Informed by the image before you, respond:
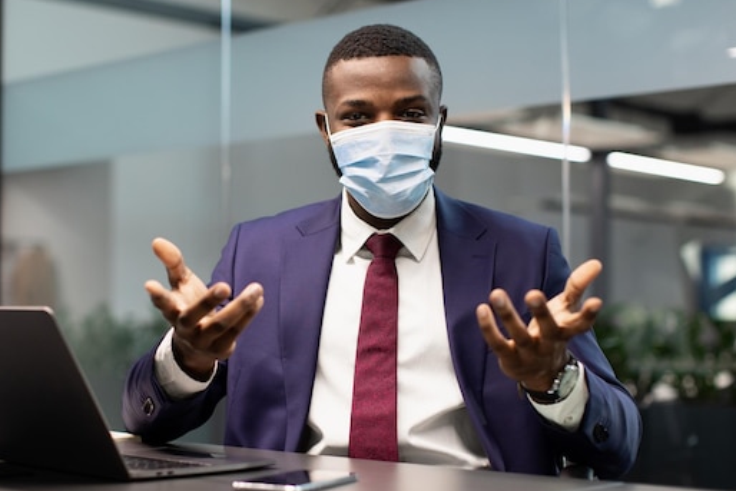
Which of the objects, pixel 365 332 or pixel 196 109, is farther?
pixel 196 109

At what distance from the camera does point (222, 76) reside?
460 centimetres

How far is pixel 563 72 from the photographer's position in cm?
351

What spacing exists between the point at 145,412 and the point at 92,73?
149 inches

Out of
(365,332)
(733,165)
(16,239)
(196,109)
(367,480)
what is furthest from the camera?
(16,239)

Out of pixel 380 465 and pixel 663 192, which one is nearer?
pixel 380 465

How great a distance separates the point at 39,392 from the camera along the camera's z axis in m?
1.28

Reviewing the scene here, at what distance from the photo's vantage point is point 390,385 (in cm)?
189

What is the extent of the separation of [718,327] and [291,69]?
1.90 m

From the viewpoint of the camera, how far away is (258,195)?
4.38 meters

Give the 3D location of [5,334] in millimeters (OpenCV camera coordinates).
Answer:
(-413, 101, 1280)

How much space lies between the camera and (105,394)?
16.2 ft

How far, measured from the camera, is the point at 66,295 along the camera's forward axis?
5388 millimetres

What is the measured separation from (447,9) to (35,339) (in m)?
2.81

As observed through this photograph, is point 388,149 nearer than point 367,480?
No

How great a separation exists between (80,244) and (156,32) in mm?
1086

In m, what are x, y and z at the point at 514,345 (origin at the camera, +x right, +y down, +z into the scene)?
(0.19, 0.13, 1.44)

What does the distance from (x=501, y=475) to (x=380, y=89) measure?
35.7 inches

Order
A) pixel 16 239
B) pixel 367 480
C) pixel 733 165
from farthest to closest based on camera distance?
1. pixel 16 239
2. pixel 733 165
3. pixel 367 480

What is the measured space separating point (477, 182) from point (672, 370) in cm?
85

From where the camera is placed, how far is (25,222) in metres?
5.64

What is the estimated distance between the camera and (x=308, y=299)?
6.59 ft

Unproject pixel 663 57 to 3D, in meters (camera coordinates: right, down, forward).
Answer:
(0.86, -0.55, 3.32)
